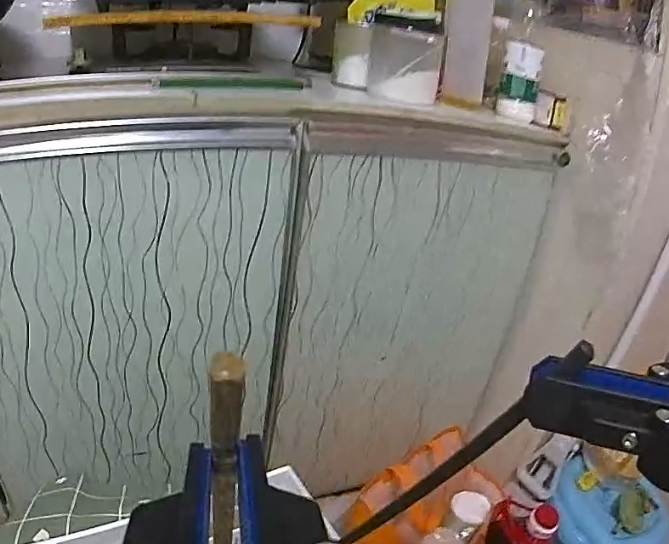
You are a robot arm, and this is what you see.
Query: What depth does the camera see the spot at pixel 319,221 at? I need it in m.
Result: Approximately 0.639 metres.
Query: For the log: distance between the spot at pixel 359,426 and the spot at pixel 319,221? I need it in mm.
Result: Approximately 380 millimetres.
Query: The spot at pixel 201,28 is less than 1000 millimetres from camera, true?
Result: Yes.
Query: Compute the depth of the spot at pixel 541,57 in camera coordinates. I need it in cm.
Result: Approximately 70.8 centimetres.
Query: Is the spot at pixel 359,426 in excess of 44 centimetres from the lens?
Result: Yes.
